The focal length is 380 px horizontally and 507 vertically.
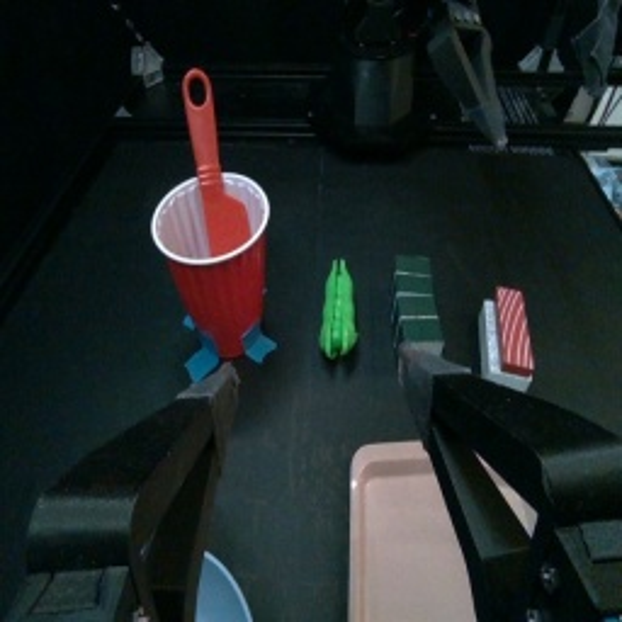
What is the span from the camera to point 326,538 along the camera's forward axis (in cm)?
30.4

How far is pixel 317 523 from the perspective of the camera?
12.22 inches

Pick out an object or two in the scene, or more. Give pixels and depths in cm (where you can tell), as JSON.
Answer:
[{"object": "salmon sushi", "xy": [509, 336]}, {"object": "pink board", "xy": [426, 523], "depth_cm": 30.7}]

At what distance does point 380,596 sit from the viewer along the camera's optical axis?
28.0 centimetres

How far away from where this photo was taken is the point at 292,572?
0.291 m

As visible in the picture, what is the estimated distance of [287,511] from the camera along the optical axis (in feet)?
1.037

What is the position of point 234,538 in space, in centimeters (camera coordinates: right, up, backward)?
(-6.3, -13.6, -30.5)

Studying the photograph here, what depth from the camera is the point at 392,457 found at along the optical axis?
0.322 meters

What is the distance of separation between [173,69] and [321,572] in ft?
2.700

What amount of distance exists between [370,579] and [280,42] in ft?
2.582

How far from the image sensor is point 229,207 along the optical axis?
372 millimetres

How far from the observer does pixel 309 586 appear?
0.937 ft

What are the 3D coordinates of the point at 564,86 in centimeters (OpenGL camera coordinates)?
(50.5, 34.1, -75.3)
